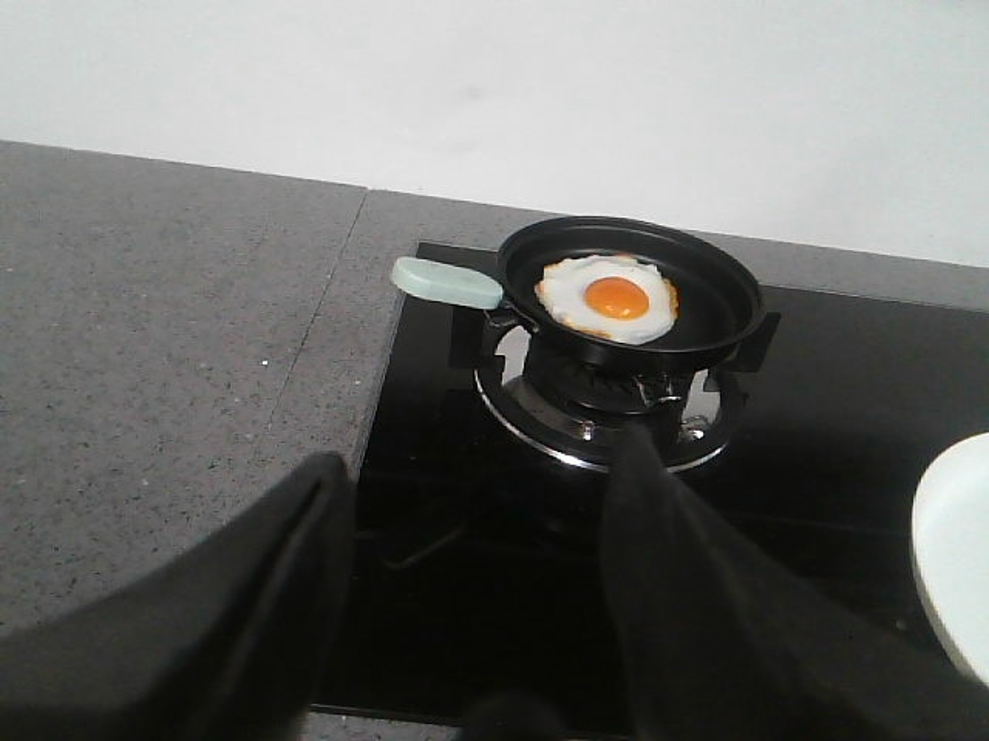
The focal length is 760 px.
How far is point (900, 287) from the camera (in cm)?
69.7
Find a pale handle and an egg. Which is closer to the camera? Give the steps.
Pale handle: pixel (445, 281), depth ≈ 38.8 cm
Egg: pixel (608, 297), depth ≈ 46.6 cm
Depths: 38.8 < 46.6
Answer: pale handle
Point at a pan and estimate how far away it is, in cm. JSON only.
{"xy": [728, 300], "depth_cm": 48.6}
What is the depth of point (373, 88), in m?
0.676
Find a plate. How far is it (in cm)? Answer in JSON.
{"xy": [954, 564], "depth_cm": 36.3}
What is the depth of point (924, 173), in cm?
70.3
